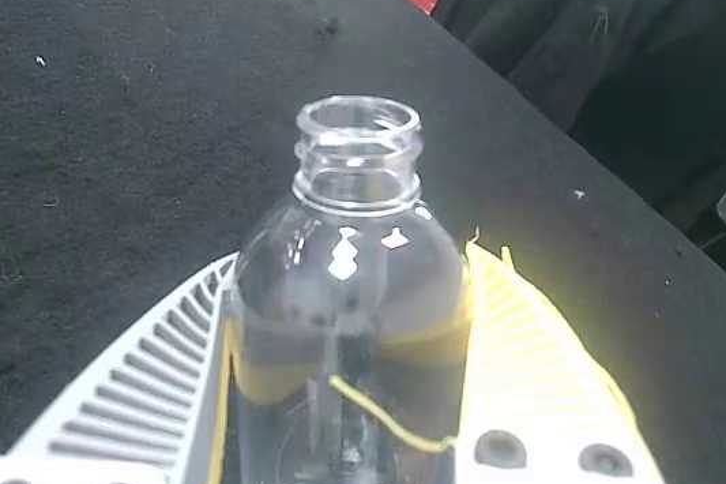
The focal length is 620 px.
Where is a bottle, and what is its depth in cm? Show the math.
Pixel: (349, 292)
Endpoints: (232, 299), (463, 299)
Span in pixels = 463 − 232 = 231 px
Physical span ≈ 4.0 cm
Distance from the camera = focal length × physical span / span in pixels = 620 × 4.0 / 231 = 10.7 cm
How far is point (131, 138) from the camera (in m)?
0.280
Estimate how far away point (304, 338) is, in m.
0.099
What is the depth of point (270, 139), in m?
0.316
